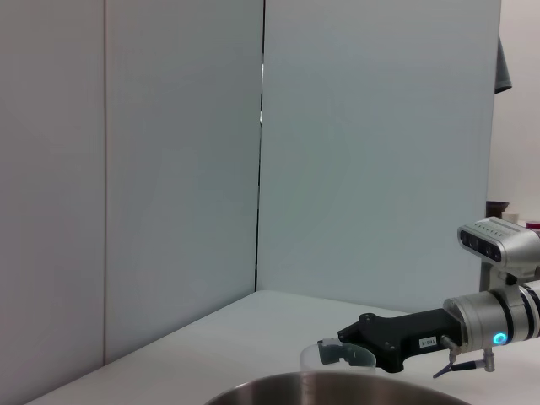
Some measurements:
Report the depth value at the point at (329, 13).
0.899 m.

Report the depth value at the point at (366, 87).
0.884 m.

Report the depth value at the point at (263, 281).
1.005 m.

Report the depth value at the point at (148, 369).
0.632 m.

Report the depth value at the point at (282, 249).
0.981 m.

